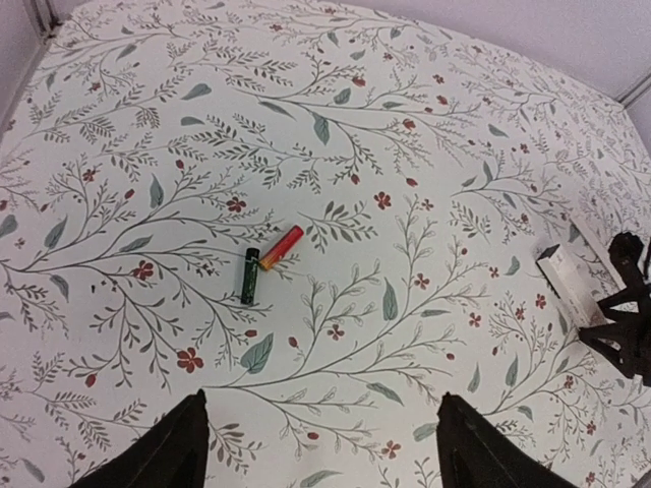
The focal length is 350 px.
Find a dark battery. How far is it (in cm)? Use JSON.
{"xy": [247, 297], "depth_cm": 24.3}
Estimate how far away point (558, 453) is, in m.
0.249
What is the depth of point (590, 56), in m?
0.489
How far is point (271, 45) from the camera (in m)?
0.352
